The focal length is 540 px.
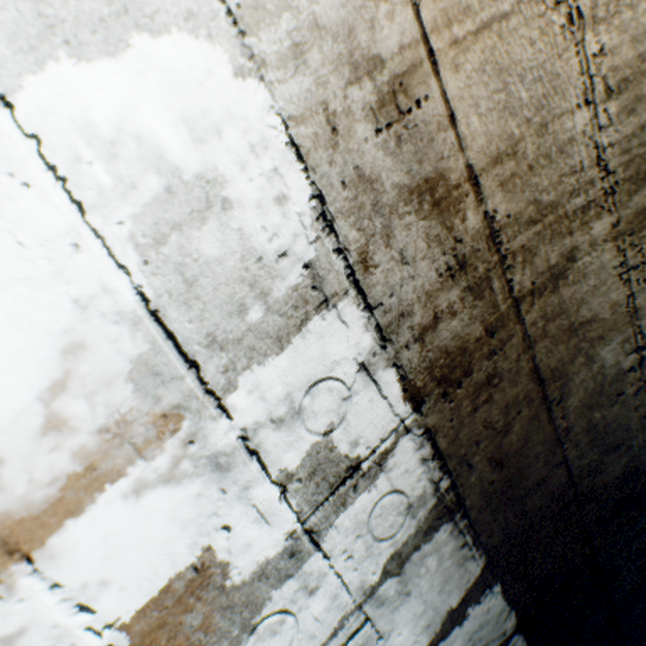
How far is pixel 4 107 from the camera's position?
65 centimetres

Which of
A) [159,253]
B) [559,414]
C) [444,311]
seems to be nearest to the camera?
[159,253]

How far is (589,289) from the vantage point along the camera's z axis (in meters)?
1.32

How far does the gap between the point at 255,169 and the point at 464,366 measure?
65 cm

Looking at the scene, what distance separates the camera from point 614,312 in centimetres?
137

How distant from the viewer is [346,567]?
1.13 meters

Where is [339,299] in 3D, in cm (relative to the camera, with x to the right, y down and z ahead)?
(3, -5, 98)

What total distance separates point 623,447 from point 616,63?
1.06 meters

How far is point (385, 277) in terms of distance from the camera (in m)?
1.03

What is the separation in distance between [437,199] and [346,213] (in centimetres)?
22

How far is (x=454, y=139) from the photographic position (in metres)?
1.04

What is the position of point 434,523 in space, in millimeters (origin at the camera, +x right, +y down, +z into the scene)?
(255, 456, 1257)

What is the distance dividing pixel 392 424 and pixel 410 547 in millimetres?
316

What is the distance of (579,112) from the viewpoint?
44.3 inches

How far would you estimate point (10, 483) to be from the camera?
2.43ft

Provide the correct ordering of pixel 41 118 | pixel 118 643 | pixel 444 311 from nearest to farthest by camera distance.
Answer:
pixel 41 118 < pixel 118 643 < pixel 444 311

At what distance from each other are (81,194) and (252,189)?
0.25 m

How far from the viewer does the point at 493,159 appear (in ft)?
3.58

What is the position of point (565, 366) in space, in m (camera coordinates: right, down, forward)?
(0.62, 0.11, 1.38)

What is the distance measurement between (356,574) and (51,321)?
2.62ft

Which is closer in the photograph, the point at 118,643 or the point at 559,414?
the point at 118,643

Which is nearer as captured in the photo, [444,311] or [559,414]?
[444,311]
